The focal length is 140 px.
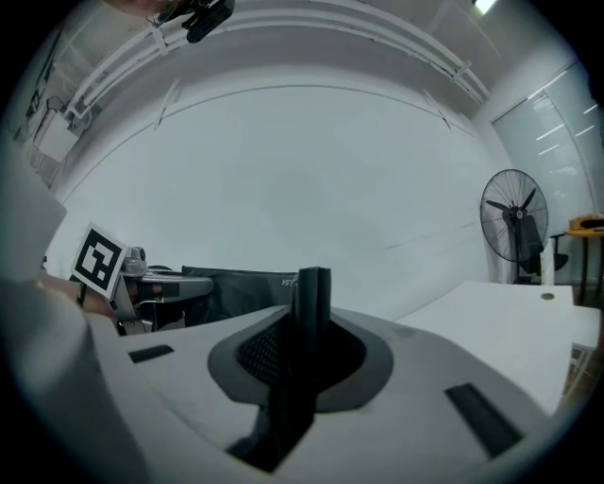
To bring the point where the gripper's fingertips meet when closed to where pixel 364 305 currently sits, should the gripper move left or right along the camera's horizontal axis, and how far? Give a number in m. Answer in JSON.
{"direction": "right", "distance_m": 0.280}

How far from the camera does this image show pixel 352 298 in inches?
22.66

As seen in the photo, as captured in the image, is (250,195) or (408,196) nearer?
(250,195)

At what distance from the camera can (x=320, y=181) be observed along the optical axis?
2.040ft

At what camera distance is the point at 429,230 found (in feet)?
2.173

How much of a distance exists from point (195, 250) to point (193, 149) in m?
0.540

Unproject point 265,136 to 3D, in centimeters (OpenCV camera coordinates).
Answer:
(-19.4, -51.3, 62.4)

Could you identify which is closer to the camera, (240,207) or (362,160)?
(240,207)

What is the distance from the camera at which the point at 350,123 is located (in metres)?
0.691

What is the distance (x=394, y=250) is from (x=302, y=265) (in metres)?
0.446

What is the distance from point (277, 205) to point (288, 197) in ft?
0.191

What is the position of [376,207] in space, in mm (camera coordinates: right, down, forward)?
(347, -146, 637)

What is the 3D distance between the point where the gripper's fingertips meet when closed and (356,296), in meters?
0.565

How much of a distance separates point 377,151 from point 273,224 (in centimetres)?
69.6

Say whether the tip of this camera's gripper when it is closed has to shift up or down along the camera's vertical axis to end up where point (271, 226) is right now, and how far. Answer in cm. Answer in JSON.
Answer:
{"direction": "up", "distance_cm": 10.0}

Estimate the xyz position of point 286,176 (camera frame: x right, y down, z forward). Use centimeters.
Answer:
(-7.8, -27.6, 60.8)

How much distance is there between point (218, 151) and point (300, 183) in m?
0.457

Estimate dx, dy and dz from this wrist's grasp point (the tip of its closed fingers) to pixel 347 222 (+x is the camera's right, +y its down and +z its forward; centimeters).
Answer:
(20.1, -12.0, 50.6)

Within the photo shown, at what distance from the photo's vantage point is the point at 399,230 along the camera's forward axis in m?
0.638

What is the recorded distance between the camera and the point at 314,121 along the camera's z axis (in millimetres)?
665

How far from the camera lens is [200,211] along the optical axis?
1.814 feet

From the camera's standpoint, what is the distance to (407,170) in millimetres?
692

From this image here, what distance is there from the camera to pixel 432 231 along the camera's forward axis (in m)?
0.664

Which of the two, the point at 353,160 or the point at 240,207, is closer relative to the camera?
the point at 240,207

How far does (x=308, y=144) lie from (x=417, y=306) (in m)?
1.018
